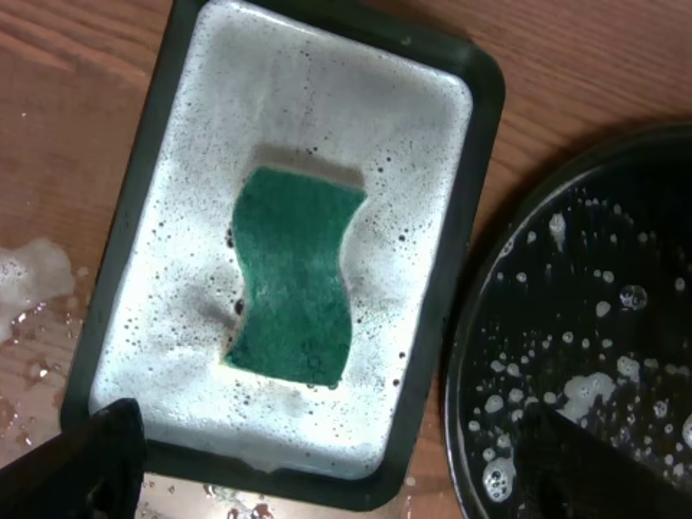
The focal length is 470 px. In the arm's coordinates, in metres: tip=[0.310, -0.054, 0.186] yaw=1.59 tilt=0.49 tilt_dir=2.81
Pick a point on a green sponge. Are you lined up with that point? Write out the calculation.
Green sponge: pixel (291, 274)
Where the gripper would land: (274, 323)
Gap right in the image ≈ 0.010 m
Gap up in the image ≈ 0.027 m
Image right, in the arm's axes = (cos(yaw), sin(yaw)) = (cos(1.59), sin(1.59)) = (-0.019, 1.000)
Image up, in the arm's axes = (-sin(yaw), cos(yaw)) = (-1.000, -0.019)
Move = gap right · image right + gap up · image up = 0.010 · (-0.019, 1.000) + 0.027 · (-1.000, -0.019) = (-0.027, 0.009) m
Goal = tip + move = (0.310, -0.054) + (-0.027, 0.009) = (0.283, -0.045) m
Distance to move = √((-0.027)² + 0.009²) = 0.028 m
Lined up (within 0.02 m)? 0.028 ≥ 0.02, so no
